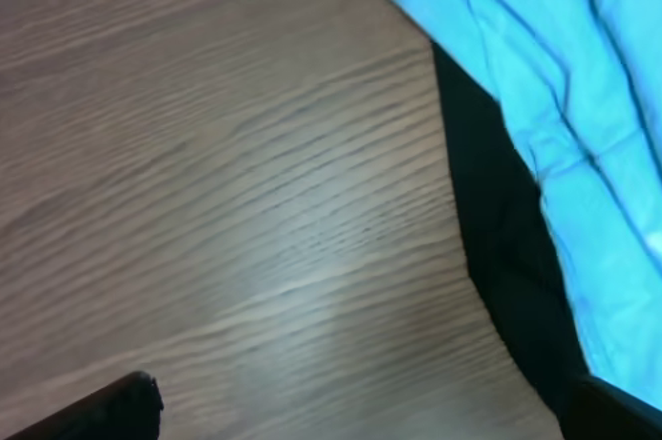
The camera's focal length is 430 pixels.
Does a leftward nudge carry the black fabric at (505, 279) toward the centre or away from the centre of the image? toward the centre
The black fabric at (505, 279) should sit in the middle of the final image. Adding canvas is not allowed, only trimming: which side, right or left? left
Which side of the photo is the light blue T-shirt at (631, 174) on, left or right? right
